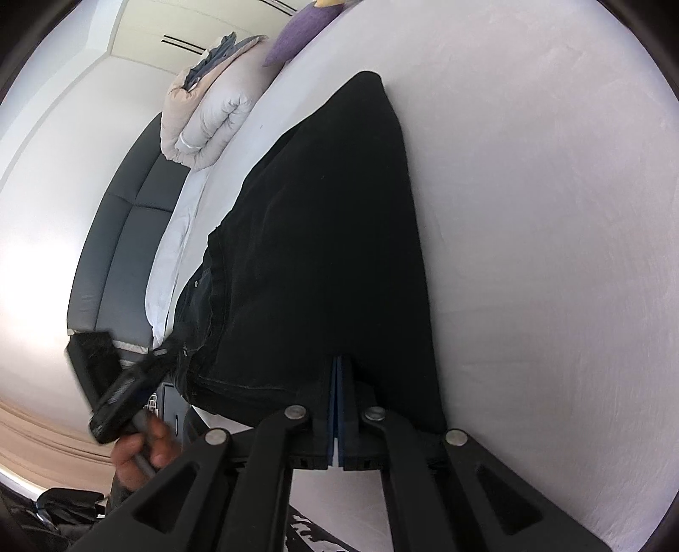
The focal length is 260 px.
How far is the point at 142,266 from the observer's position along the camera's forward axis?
1.245m

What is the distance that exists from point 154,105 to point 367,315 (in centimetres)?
300.9

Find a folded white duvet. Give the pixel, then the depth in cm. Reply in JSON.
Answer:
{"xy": [212, 123], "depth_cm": 87.1}

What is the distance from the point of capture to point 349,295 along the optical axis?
0.124 meters

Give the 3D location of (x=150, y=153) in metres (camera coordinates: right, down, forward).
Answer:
(-1.377, -1.034, 1.344)

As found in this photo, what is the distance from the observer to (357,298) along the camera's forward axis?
121mm

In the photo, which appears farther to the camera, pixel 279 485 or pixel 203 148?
pixel 203 148

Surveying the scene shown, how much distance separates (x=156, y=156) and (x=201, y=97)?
3.105ft

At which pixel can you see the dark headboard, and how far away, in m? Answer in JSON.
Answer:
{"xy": [119, 238], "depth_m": 1.170}

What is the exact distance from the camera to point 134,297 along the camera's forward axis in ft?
3.858

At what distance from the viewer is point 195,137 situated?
0.939 meters

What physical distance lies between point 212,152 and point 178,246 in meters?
0.497

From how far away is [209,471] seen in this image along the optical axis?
4.9cm

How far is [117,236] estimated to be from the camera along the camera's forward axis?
1.162 meters

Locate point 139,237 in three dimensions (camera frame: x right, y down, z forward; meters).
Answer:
(-1.237, -0.357, 1.260)

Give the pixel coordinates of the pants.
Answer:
(323, 238)

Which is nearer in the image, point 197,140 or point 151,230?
point 197,140

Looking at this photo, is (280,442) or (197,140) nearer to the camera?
(280,442)

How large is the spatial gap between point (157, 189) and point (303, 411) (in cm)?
193.8

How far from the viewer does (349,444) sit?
6.7cm

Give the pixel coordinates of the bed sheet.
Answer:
(552, 255)
